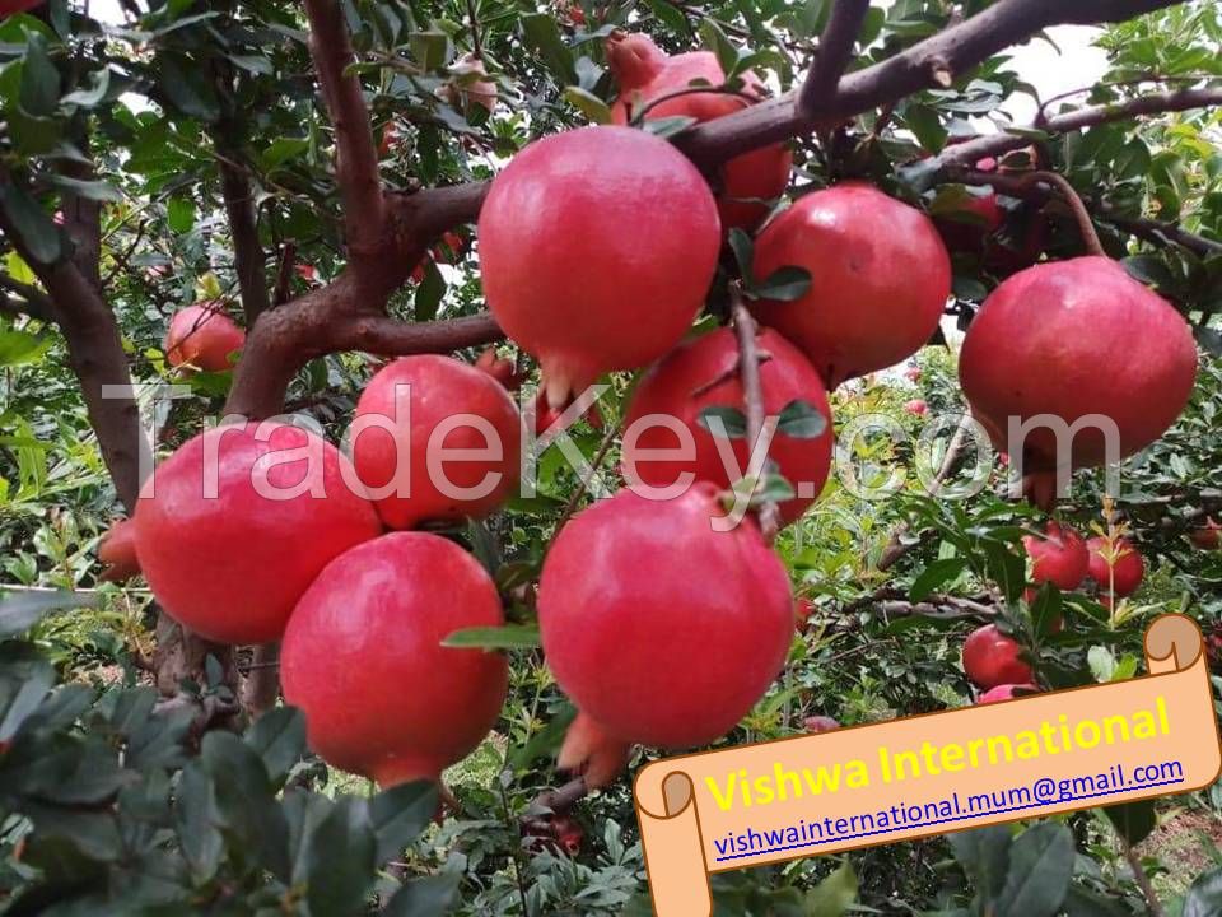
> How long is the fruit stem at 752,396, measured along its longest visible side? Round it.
around 9 cm
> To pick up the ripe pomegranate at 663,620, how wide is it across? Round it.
around 9 cm
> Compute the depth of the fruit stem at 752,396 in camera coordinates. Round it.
around 47 cm
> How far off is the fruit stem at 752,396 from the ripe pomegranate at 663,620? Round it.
around 9 cm
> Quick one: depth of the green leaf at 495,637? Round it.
around 50 cm
